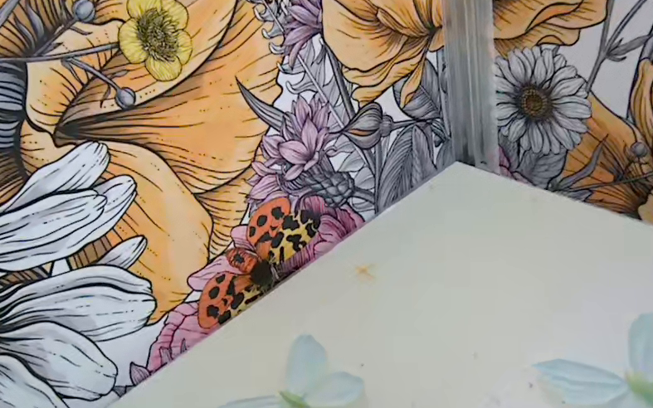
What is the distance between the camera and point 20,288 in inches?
15.96

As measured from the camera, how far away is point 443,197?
0.620 meters

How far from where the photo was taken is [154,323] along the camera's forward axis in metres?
0.492

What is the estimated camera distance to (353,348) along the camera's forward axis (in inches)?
18.29

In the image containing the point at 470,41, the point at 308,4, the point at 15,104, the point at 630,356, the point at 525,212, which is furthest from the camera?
the point at 470,41

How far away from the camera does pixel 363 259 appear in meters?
0.560

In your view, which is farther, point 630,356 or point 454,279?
point 454,279

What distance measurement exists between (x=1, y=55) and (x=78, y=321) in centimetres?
19.8

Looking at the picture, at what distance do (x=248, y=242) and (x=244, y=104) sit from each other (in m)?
0.126

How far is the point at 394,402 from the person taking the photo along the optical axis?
0.416 m

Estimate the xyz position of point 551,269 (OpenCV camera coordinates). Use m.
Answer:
(0.196, 0.053, 0.497)

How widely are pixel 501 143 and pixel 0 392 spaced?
0.577m

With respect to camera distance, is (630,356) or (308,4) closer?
(630,356)

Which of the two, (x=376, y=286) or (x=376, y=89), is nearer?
(x=376, y=286)

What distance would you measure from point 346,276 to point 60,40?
311 millimetres

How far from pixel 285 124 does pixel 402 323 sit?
19.9cm

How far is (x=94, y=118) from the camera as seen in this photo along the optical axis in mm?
404

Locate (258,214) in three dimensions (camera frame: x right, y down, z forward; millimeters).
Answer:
(-66, 8, 533)

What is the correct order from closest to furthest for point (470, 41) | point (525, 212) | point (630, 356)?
point (630, 356) < point (525, 212) < point (470, 41)

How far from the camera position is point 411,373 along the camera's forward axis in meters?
0.435

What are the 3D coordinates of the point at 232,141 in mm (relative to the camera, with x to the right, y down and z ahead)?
(-84, -53, 489)

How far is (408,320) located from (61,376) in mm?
285

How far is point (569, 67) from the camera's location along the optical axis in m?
0.581
